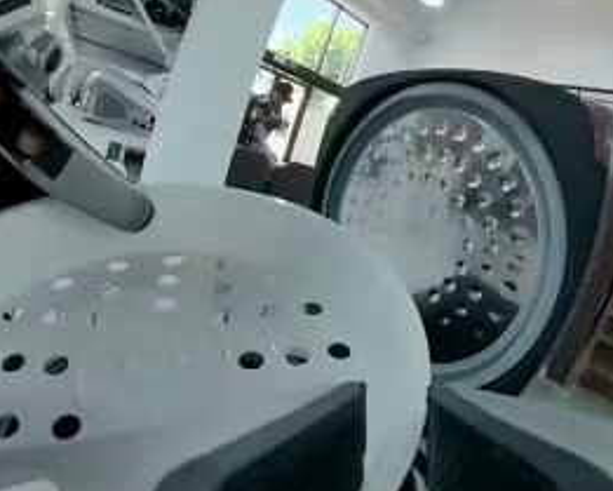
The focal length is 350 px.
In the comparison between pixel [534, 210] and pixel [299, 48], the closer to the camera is pixel [534, 210].
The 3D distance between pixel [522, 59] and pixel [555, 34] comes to 0.74 m.
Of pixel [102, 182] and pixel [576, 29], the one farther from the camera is pixel [576, 29].
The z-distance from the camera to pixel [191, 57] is 1.12 m.
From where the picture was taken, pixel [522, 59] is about 4.87 m away.
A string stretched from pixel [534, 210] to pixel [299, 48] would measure 6.75 m.
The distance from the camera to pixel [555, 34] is 4.30 m.
